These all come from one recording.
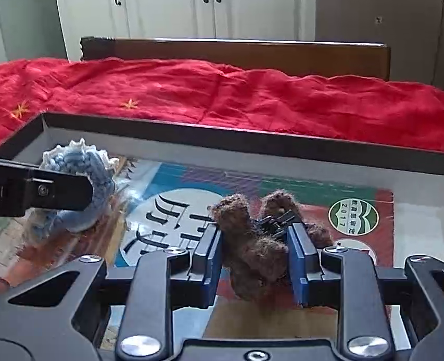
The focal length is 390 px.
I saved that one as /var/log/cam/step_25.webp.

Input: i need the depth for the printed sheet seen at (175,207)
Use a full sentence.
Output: The camera sees the printed sheet seen at (175,207) at a depth of 23.7 cm.
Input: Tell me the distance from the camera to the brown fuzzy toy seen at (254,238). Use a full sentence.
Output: The range from the camera to the brown fuzzy toy seen at (254,238) is 14.1 cm.
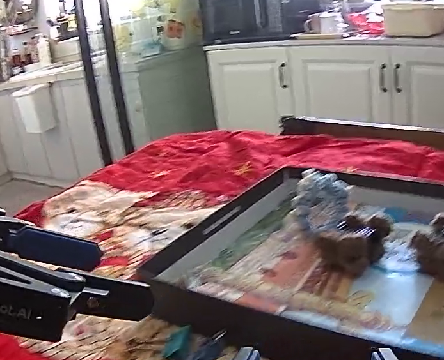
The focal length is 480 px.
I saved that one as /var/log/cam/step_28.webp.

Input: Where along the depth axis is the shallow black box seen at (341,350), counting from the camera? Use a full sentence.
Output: In camera coordinates, the shallow black box seen at (341,350) has a depth of 24.0 cm.
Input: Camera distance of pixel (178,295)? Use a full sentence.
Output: In this image, the depth of pixel (178,295) is roughly 31.6 cm.
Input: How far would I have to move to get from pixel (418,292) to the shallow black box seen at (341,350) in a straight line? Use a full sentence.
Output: The segment joining pixel (418,292) and the shallow black box seen at (341,350) has a length of 10.1 cm.
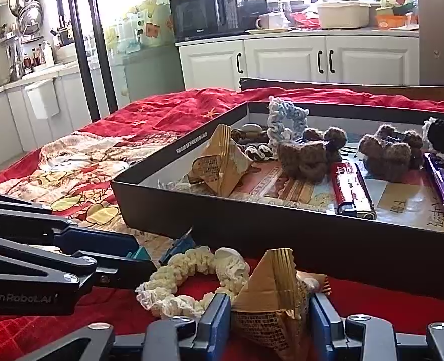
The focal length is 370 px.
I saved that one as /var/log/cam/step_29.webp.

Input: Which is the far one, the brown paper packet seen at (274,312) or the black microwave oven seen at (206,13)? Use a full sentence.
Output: Looking at the brown paper packet seen at (274,312) and the black microwave oven seen at (206,13), the one further back is the black microwave oven.
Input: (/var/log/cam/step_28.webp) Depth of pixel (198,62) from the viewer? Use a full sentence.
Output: The camera sees pixel (198,62) at a depth of 229.8 cm.
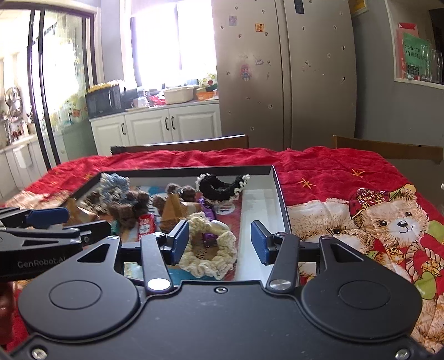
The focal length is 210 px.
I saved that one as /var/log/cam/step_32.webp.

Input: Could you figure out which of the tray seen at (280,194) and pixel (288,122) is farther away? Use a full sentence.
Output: Of the tray seen at (280,194) and pixel (288,122), the one farther from the camera is pixel (288,122).
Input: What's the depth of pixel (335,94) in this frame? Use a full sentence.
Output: The depth of pixel (335,94) is 108.2 cm.
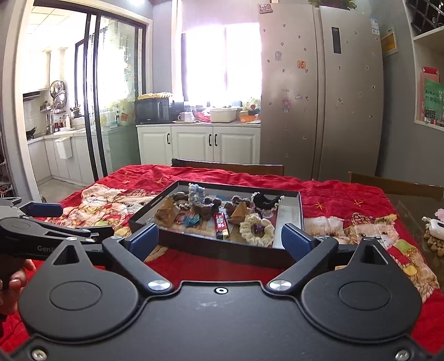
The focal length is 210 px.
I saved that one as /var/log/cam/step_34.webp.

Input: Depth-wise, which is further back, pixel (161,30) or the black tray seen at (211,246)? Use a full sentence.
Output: Comparing how far pixel (161,30) and the black tray seen at (211,246) are from the camera, the farther is pixel (161,30).
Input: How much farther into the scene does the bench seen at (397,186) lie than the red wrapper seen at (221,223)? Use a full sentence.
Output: Relative to the red wrapper seen at (221,223), the bench seen at (397,186) is further back by 18.5 cm.
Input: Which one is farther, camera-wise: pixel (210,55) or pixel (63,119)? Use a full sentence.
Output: In terms of distance to the camera, between pixel (210,55) and pixel (63,119) the larger belongs to pixel (63,119).
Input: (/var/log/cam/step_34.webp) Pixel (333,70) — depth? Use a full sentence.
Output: The camera sees pixel (333,70) at a depth of 109.9 cm.
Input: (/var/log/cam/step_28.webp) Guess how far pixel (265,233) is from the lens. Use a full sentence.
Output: Pixel (265,233) appears at a camera distance of 42.7 cm.
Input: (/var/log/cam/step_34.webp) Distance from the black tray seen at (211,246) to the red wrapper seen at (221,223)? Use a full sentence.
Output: The distance of the red wrapper seen at (221,223) from the black tray seen at (211,246) is about 8.2 cm.
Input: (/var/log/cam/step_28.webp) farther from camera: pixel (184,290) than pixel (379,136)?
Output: no
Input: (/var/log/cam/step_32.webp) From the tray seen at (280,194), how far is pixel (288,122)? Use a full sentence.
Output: Taking depth into account, the tray seen at (280,194) and pixel (288,122) are 108.4 cm apart.
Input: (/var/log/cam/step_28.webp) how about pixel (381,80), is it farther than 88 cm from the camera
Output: yes
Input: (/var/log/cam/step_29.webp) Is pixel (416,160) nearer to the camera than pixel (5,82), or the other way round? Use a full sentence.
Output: Between pixel (416,160) and pixel (5,82), the nearer to the camera turns out to be pixel (416,160).
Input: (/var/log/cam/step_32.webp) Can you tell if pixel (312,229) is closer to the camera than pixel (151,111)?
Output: yes
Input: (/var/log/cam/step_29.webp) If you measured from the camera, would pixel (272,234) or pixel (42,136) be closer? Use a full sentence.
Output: Between pixel (272,234) and pixel (42,136), the lens is nearest to pixel (272,234).
